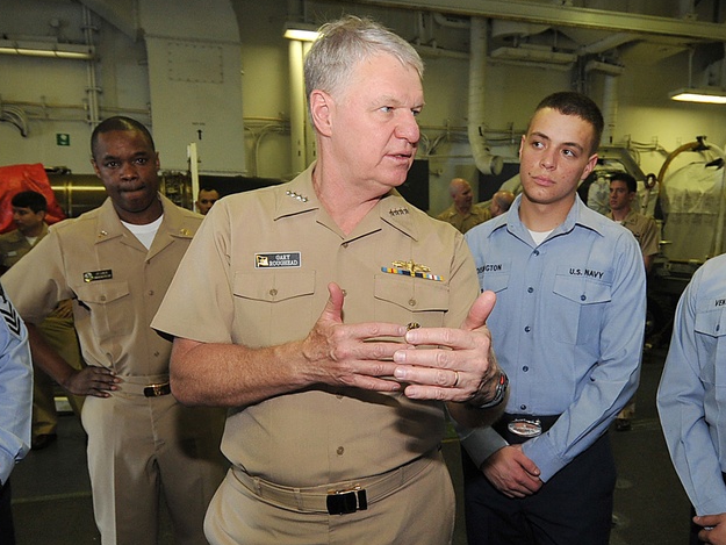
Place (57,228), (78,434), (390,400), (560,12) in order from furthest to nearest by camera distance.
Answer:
1. (560,12)
2. (78,434)
3. (57,228)
4. (390,400)

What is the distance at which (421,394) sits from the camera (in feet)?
4.08

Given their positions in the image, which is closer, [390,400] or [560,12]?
[390,400]

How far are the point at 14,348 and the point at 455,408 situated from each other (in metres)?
1.38

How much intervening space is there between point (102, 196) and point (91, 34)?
317 centimetres

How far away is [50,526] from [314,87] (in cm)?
335

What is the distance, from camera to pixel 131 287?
2.57m

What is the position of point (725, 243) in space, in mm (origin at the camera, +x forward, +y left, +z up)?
(8907, -5019, 388)

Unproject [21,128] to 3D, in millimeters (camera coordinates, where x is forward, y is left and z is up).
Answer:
(9477, 5016, 2098)

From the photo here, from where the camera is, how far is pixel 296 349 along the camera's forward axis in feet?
4.45

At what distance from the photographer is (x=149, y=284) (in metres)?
2.60

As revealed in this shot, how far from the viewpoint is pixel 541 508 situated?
201 centimetres

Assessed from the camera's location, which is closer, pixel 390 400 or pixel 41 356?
pixel 390 400

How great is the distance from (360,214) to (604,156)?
10.4m

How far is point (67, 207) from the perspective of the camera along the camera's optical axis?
24.9ft

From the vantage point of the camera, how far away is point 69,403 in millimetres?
5993

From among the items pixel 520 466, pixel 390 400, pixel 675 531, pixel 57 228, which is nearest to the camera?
pixel 390 400

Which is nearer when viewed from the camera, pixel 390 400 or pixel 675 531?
pixel 390 400

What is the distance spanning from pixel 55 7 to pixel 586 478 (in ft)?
33.2

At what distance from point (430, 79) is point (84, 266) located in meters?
9.60

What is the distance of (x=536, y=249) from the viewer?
2.25 m

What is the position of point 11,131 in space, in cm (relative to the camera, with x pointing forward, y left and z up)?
(952, 520, 206)

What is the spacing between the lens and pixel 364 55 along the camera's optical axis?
159 centimetres
